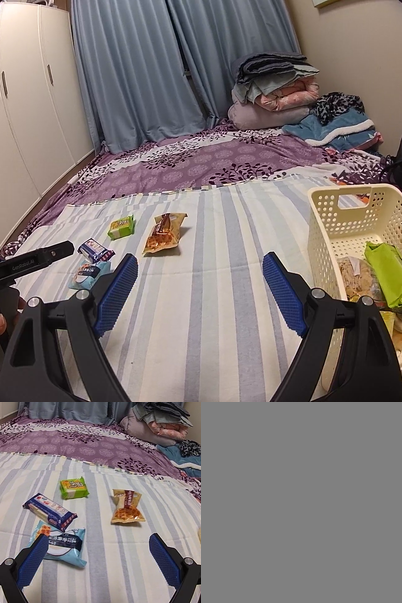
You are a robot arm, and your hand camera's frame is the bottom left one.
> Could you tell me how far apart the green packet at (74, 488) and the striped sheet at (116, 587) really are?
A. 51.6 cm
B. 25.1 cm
B.
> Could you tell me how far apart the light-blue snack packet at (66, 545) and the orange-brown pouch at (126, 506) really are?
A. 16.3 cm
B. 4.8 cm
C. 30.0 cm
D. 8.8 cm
A.
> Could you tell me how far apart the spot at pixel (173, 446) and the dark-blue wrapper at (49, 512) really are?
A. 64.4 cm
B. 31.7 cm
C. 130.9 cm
C.
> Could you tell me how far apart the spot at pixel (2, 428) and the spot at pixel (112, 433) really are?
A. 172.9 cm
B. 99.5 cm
B.
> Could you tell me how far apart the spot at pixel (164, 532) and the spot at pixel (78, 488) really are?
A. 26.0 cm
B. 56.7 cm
A.
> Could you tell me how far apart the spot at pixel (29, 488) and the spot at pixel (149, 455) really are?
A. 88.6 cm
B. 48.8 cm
A.
